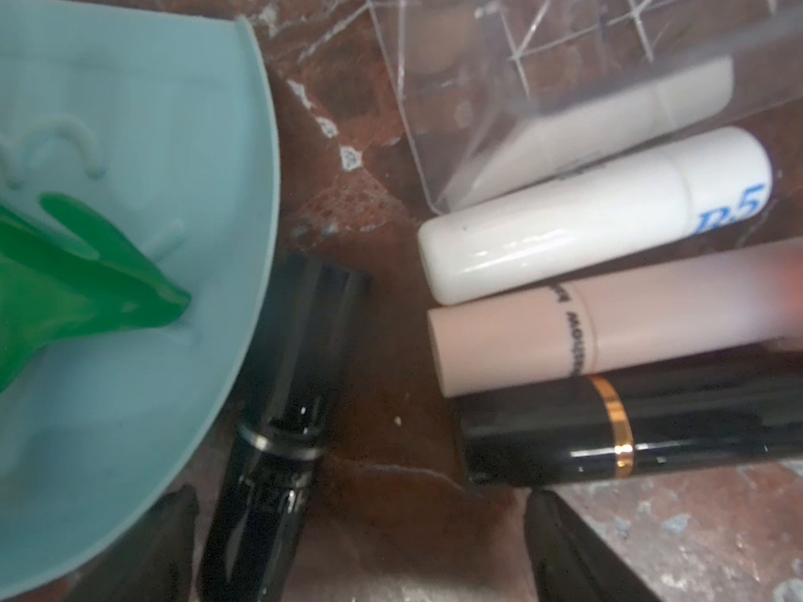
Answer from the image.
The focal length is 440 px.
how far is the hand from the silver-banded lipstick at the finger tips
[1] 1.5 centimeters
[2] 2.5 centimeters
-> [2]
